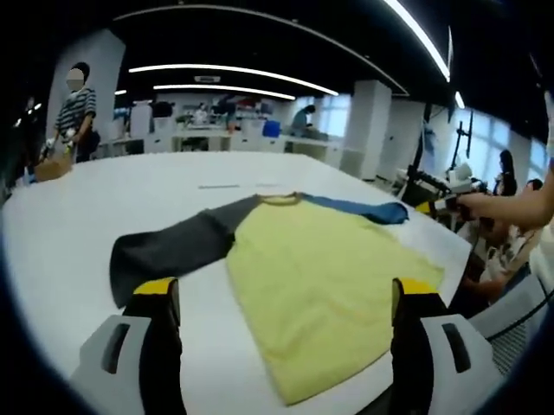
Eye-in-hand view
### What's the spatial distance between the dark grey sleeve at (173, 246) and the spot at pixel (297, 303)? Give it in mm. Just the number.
204

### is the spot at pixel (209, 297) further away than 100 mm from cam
yes

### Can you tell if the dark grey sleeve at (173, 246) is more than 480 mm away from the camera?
no

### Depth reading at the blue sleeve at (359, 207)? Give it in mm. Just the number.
505

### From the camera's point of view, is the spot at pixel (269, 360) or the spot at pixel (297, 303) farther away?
spot at pixel (297, 303)

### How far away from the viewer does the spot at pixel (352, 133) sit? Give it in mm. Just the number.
4034

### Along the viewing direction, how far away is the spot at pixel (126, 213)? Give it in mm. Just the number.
302

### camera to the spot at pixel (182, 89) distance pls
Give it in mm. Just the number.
4087

